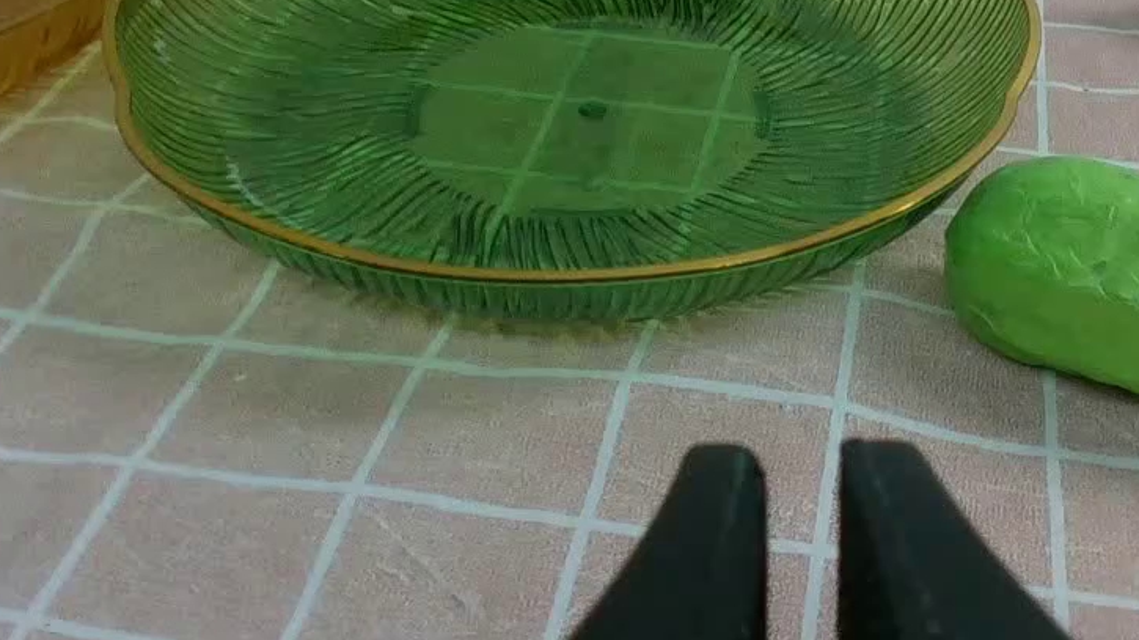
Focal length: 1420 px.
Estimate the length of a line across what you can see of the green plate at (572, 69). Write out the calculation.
Actual size ~ 22.6 cm
Opposite edges: (112, 70), (1031, 70)
Size in the image = 1031 - 112 = 919 px
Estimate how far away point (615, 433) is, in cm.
31.4
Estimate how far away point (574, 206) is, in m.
0.380
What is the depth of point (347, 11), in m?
0.429
